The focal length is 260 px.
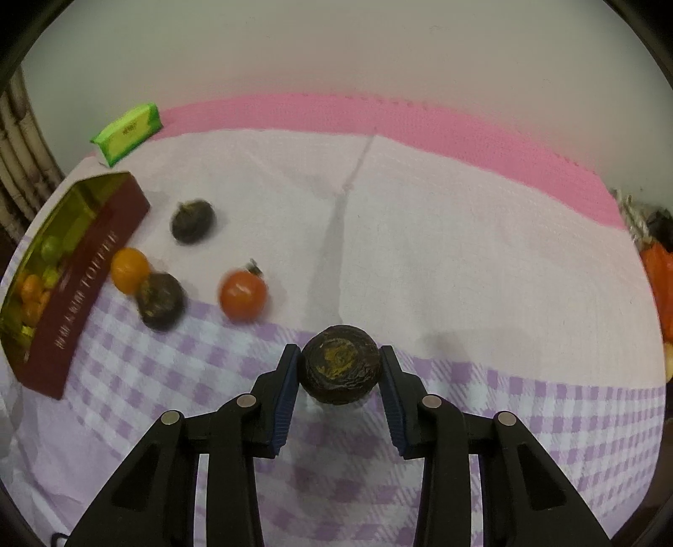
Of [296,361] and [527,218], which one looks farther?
[527,218]

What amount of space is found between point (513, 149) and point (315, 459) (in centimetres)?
45.6

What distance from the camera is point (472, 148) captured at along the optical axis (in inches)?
11.12

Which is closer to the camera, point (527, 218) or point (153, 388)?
point (153, 388)

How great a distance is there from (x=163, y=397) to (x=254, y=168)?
229 millimetres

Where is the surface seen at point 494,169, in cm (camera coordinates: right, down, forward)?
(20.0, -14.7, 26.1)

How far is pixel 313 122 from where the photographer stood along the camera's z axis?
0.987 ft

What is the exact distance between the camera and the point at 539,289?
174 mm

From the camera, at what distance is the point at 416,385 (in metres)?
0.090

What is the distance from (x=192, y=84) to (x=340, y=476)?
2.141ft

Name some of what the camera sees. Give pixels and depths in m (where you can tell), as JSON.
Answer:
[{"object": "tabletop", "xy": [420, 235], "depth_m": 0.196}, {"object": "tin", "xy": [80, 269]}, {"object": "dark fruit", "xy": [340, 365], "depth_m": 0.103}]

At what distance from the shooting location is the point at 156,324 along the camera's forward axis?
0.141m

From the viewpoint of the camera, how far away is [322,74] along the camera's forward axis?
33.2 centimetres

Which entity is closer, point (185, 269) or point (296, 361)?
point (296, 361)

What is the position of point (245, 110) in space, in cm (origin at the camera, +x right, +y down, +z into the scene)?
(-15.2, -28.8, 33.7)

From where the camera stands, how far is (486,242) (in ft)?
0.645

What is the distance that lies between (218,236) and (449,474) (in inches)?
8.48

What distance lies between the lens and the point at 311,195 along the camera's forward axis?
0.719 feet
